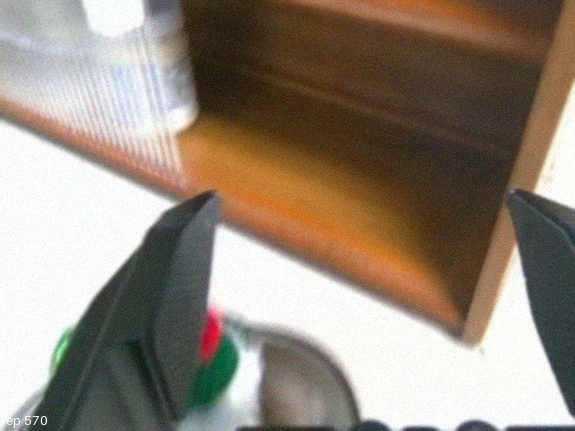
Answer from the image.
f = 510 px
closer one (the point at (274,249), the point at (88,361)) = The point at (88,361)
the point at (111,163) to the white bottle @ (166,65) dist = 10.2 cm
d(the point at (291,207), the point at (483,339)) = 14.7 cm
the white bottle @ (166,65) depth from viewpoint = 34.5 cm
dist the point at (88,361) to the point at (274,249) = 27.7 cm
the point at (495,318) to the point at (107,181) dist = 29.9 cm
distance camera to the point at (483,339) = 27.9 cm
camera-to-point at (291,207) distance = 34.5 cm
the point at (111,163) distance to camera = 40.4 cm
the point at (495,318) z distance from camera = 27.3 cm
